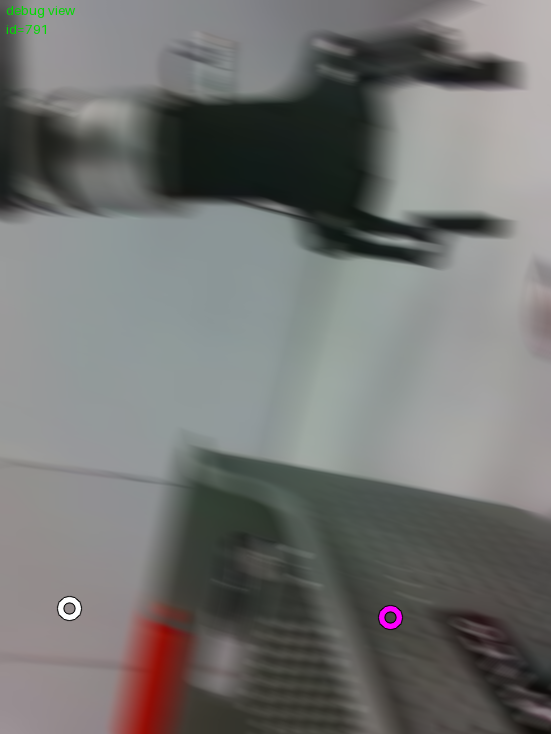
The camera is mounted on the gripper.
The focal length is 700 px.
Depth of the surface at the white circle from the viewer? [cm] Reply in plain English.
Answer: Somewhere near 81.8 centimetres.
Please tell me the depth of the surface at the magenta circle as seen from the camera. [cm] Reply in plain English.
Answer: About 23.2 centimetres from the camera.
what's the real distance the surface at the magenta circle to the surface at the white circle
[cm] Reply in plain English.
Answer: Roughly 67.7 centimetres in a straight line.
